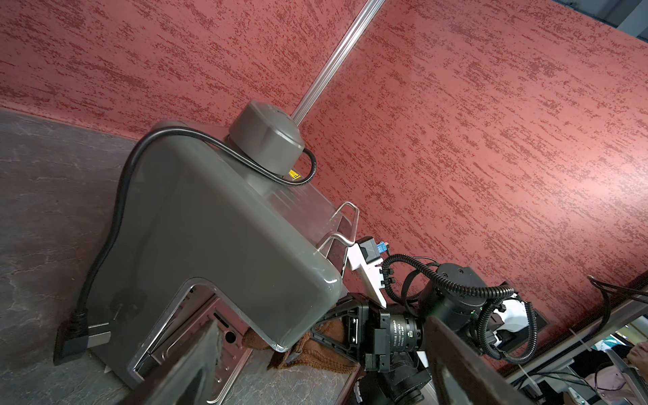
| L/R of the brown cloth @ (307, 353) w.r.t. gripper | left |
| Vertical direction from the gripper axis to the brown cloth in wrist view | down |
